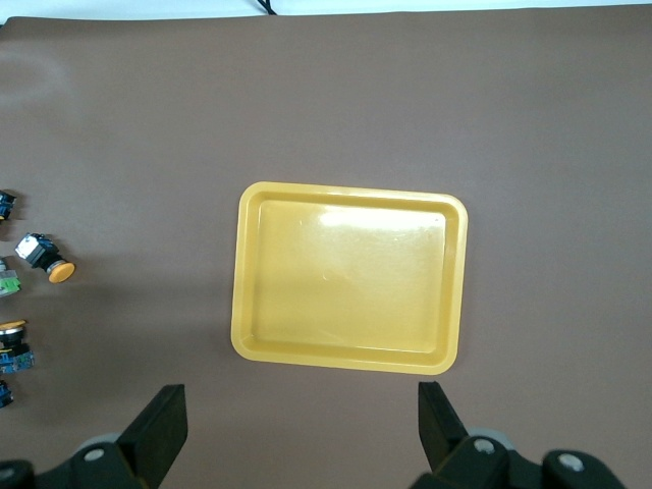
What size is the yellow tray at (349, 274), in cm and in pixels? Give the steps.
Real size ~ 33.1 cm
Edge pixels: (235, 269), (462, 286)
Size in the image = sqrt((462 - 235)**2 + (286 - 269)**2) = 228 px
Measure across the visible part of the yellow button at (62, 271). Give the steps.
Real size ~ 3.9 cm
Edge pixels: (51, 282), (71, 263)
Size in the image = sqrt((71 - 51)**2 + (282 - 263)**2) = 28 px
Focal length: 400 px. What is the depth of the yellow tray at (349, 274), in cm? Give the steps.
Depth = focal length * real size / size in the image = 400 * 33.1 / 228 = 58.1 cm
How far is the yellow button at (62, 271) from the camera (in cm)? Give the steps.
Depth = focal length * real size / size in the image = 400 * 3.9 / 28 = 55.7 cm
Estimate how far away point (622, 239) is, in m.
0.580
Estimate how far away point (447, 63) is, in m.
0.586
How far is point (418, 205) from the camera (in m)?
0.579
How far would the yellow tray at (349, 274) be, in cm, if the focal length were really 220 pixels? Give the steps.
Depth = focal length * real size / size in the image = 220 * 33.1 / 228 = 31.9 cm
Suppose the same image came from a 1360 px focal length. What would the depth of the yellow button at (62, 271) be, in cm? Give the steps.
Depth = focal length * real size / size in the image = 1360 * 3.9 / 28 = 189.4 cm
